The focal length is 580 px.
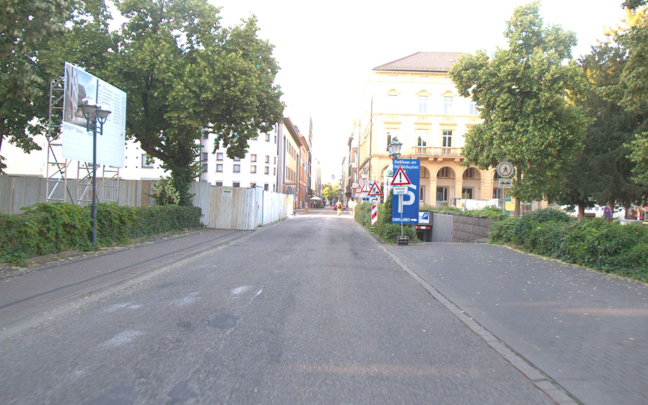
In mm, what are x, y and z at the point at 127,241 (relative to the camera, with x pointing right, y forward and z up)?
(-5963, 17542, -1139)

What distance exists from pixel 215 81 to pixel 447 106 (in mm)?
54685

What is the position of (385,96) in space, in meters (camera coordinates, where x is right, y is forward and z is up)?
(7.75, 73.60, 12.87)

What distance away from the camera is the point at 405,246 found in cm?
2135

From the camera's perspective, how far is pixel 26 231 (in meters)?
11.9

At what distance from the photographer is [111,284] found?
1015cm

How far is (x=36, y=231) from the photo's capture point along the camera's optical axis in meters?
12.1

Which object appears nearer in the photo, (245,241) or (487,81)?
(245,241)

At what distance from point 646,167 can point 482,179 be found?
42463mm

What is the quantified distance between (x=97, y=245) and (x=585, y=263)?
12698 millimetres

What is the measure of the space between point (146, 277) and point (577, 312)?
7952 millimetres

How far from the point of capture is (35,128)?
26508mm

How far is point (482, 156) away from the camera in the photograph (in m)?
36.0

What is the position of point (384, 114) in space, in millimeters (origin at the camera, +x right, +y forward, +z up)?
(7712, 73544, 10593)

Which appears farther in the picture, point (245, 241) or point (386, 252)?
point (245, 241)

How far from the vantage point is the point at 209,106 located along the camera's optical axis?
24.9m

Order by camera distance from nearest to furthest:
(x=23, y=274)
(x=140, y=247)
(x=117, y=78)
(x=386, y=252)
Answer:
(x=23, y=274) → (x=140, y=247) → (x=386, y=252) → (x=117, y=78)

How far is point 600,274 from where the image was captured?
12930mm

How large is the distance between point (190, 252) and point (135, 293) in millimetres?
6339

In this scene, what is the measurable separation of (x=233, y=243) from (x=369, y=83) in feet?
200

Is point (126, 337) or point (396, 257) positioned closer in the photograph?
point (126, 337)

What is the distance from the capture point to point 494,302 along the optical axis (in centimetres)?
946

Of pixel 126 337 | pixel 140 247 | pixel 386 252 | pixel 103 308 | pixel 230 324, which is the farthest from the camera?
pixel 386 252
